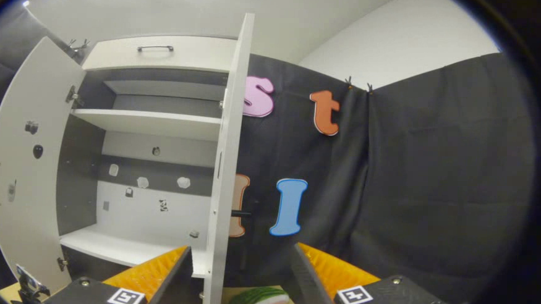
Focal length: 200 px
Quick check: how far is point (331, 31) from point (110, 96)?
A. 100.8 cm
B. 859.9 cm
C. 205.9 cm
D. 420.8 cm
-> C
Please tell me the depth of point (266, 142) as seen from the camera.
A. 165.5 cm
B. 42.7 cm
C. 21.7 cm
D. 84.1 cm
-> D
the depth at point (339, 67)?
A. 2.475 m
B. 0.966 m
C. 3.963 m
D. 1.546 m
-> D
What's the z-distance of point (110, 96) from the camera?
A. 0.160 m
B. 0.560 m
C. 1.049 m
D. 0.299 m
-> B
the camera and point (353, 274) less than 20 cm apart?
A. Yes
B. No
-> A
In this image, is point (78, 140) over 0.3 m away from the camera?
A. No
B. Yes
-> B
